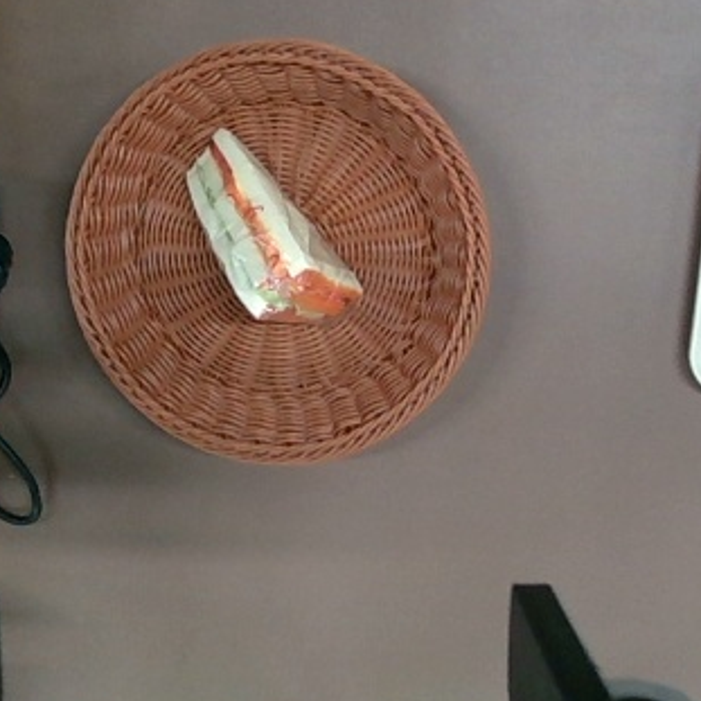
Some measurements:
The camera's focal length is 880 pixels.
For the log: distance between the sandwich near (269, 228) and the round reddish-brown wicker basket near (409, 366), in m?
The distance is about 0.158 meters.
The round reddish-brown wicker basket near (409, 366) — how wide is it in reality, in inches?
roughly 11.6 inches
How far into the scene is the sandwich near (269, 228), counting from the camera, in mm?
Close to 543 millimeters.
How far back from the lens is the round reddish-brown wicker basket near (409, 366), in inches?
Approximately 25.0 inches.
